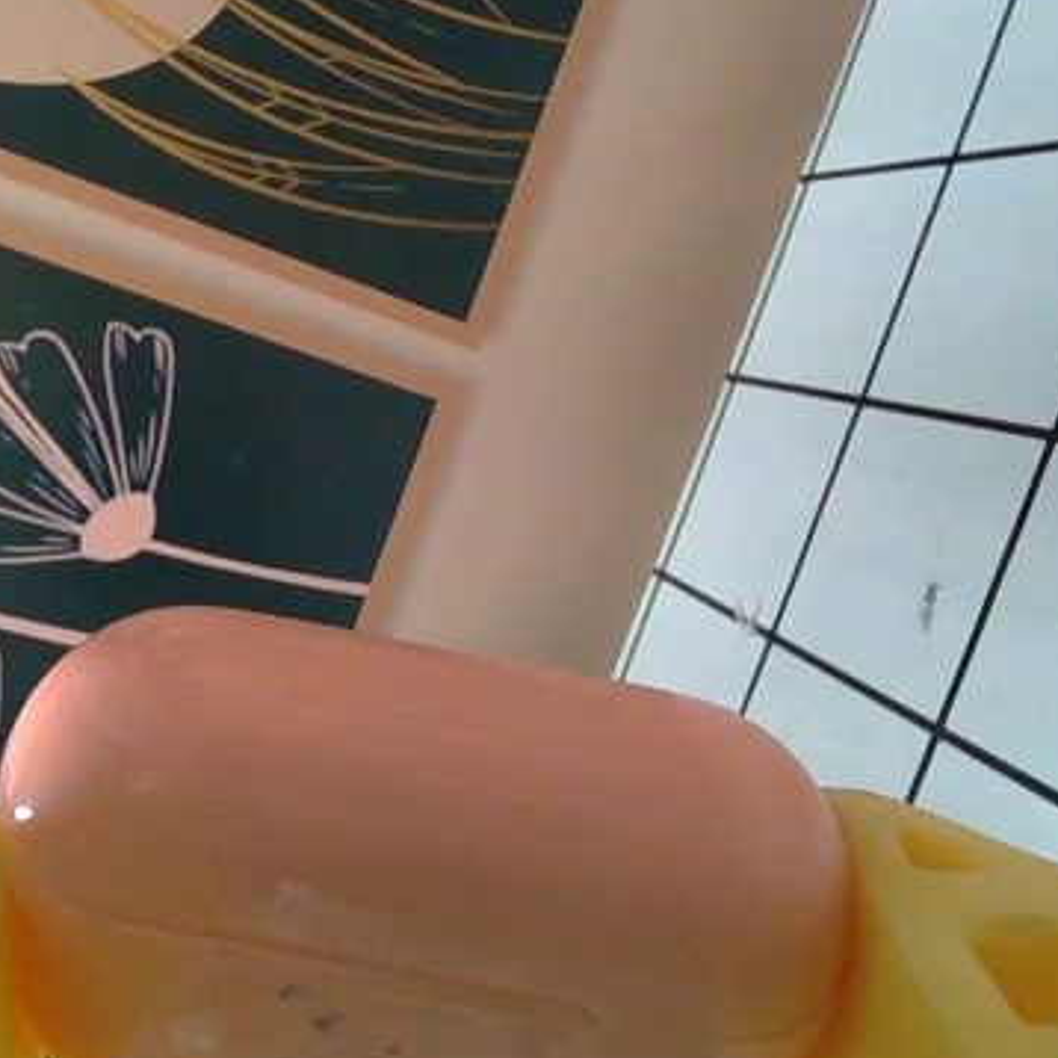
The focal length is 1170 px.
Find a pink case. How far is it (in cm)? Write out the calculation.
Pixel: (356, 885)
Endpoints: (3, 832), (835, 983)
Apparent size = sqrt((835 - 3)^2 + (983 - 832)^2) = 846 px
True size ≈ 5.4 cm
Distance from the camera = focal length * true size / apparent size = 1170 * 5.4 / 846 = 7.5 cm
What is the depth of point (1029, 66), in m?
0.429
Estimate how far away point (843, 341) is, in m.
0.485
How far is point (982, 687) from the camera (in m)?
0.359
